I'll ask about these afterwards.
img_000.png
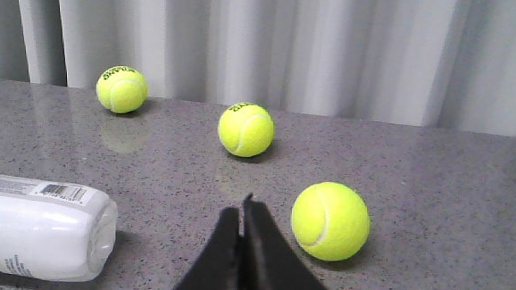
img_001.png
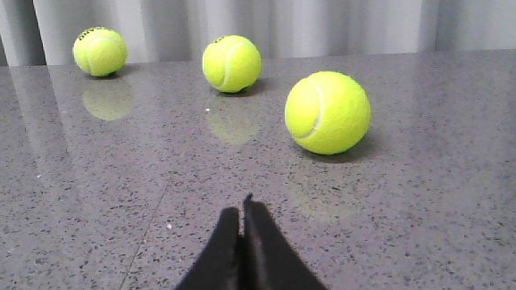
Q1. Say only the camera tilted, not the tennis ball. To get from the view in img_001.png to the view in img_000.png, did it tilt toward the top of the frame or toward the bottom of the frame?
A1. toward the top of the frame

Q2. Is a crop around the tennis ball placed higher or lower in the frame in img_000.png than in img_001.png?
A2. lower

